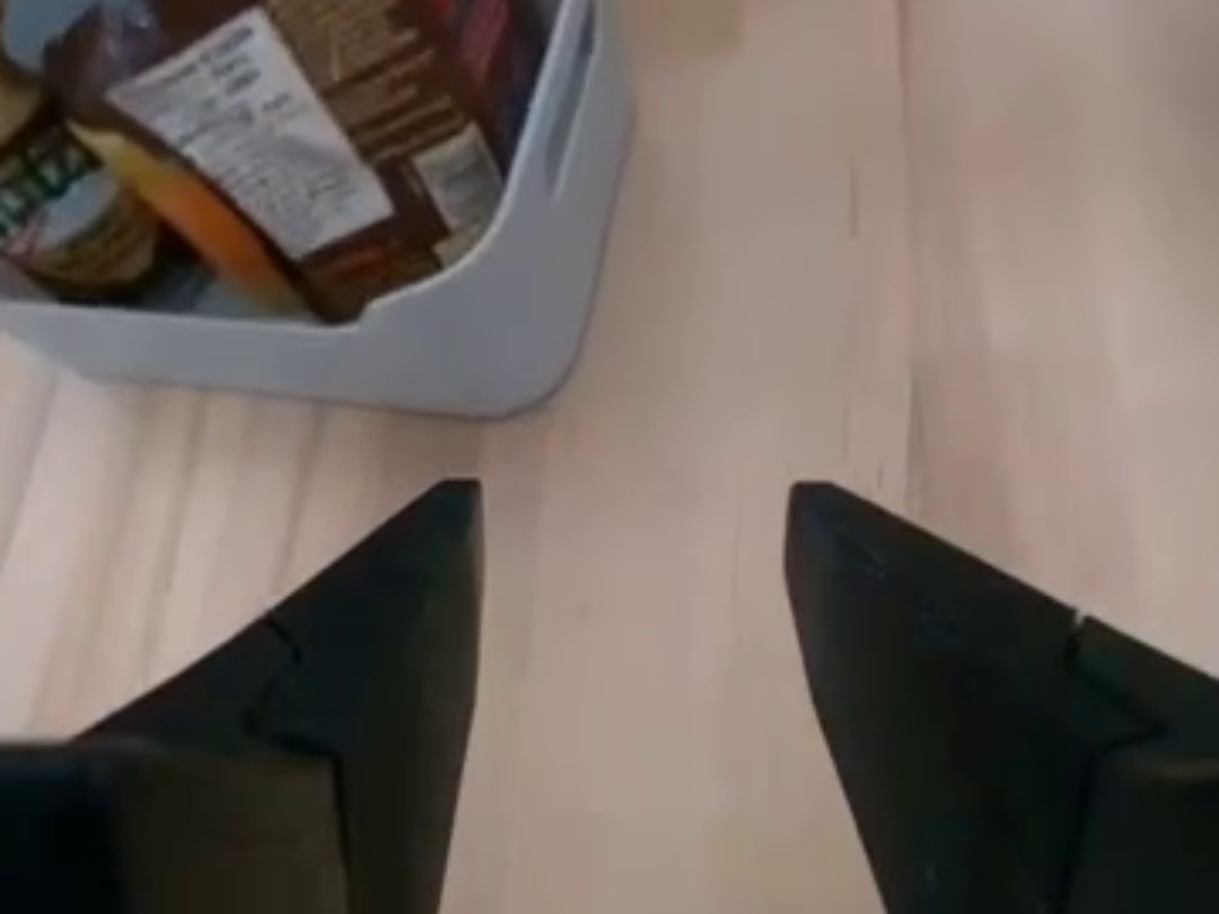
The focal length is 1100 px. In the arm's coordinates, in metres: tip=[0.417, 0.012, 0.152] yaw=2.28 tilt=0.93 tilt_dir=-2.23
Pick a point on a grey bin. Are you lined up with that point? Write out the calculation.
Grey bin: at (458, 350)
Where the gripper would land if lowered vertically: (781, 802)
Gap right in the image ≈ -0.059 m
Gap up in the image ≈ 0.093 m
Image right, in the arm's axes = (cos(yaw), sin(yaw)) = (cos(2.28), sin(2.28)) = (-0.651, 0.759)
Image up, in the arm's axes = (-sin(yaw), cos(yaw)) = (-0.759, -0.651)
Move = gap right · image right + gap up · image up = -0.059 · (-0.651, 0.759) + 0.093 · (-0.759, -0.651) = (-0.032, -0.105) m
Target = tip + move = (0.417, 0.012) + (-0.032, -0.105) = (0.385, -0.093) m
Length of the move = √((-0.032)² + (-0.105)²) = 0.110 m
Lined up (within 0.02 m)? 0.110 ≥ 0.02, so no
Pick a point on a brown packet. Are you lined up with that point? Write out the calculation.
Brown packet: at (272, 69)
Where the gripper would land if lowered vertically: (781, 802)
Gap right in the image ≈ -0.085 m
Gap up in the image ≈ 0.137 m
Image right, in the arm's axes = (cos(yaw), sin(yaw)) = (cos(2.28), sin(2.28)) = (-0.651, 0.759)
Image up, in the arm's axes = (-sin(yaw), cos(yaw)) = (-0.759, -0.651)
Move = gap right · image right + gap up · image up = -0.085 · (-0.651, 0.759) + 0.137 · (-0.759, -0.651) = (-0.049, -0.154) m
Target = tip + move = (0.417, 0.012) + (-0.049, -0.154) = (0.368, -0.142) m
Length of the move = √((-0.049)² + (-0.154)²) = 0.162 m
Lined up (within 0.02 m)? 0.162 ≥ 0.02, so no
